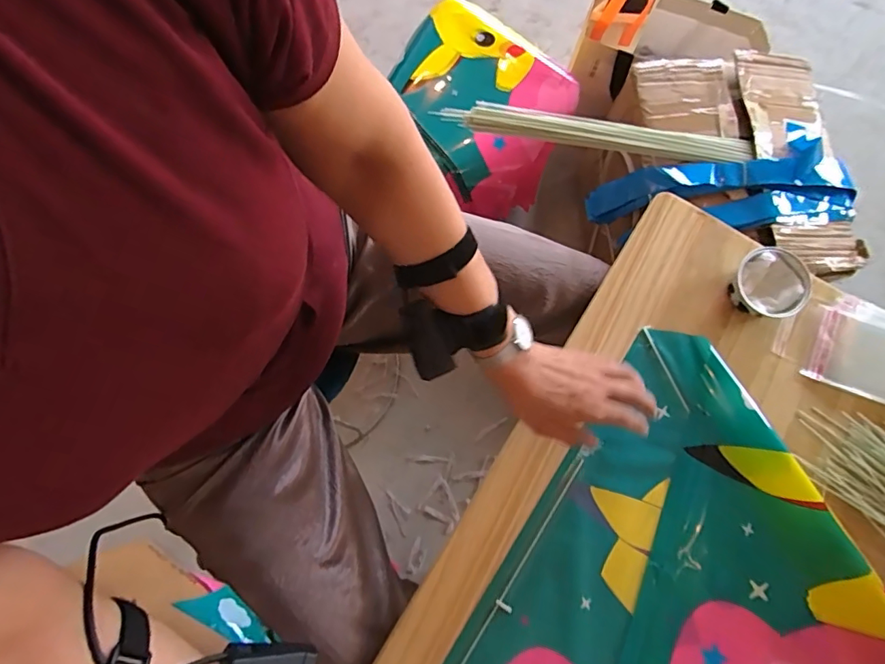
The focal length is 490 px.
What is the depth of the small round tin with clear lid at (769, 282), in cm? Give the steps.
Edge pixels: (728, 286), (811, 285)
Physical size ≈ 9.6 cm
Size in the image = sqrt((811 - 728)^2 + (286 - 285)^2) = 83 px
Depth = focal length * physical size / size in the image = 490 * 9.6 / 83 = 56.7 cm
